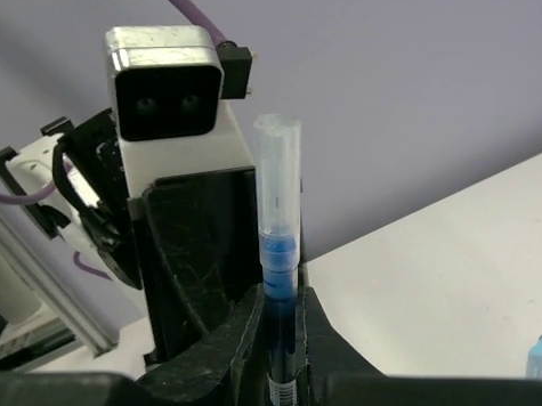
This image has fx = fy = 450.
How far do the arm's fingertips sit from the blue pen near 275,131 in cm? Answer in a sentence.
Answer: Measured at the fingertips, my distance to the blue pen near 275,131 is 6.4 cm.
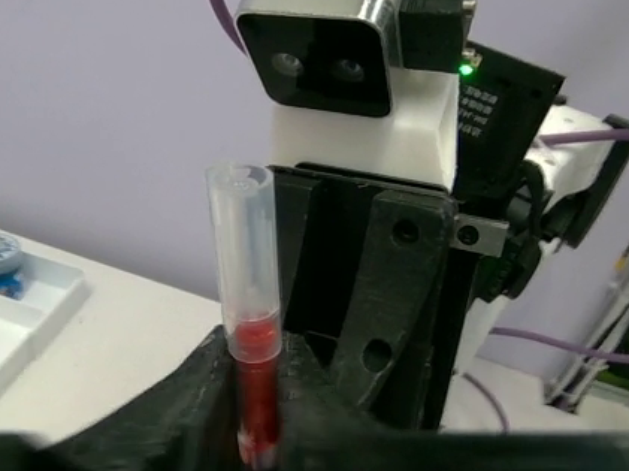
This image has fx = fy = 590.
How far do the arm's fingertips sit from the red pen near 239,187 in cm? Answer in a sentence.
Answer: Measured at the fingertips, my distance to the red pen is 6.0 cm.
